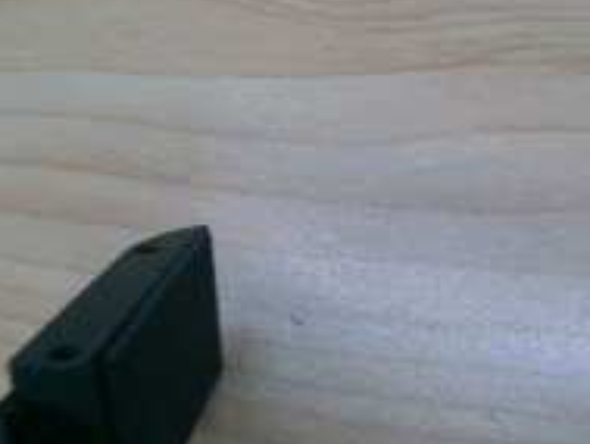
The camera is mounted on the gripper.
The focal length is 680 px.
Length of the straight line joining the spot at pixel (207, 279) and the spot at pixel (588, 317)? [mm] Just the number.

58

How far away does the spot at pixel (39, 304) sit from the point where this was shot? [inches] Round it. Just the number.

5

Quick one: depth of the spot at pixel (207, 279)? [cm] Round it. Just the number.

9

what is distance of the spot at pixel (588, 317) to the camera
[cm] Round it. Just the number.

10

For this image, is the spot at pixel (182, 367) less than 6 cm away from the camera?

nope

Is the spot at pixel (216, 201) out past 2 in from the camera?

yep

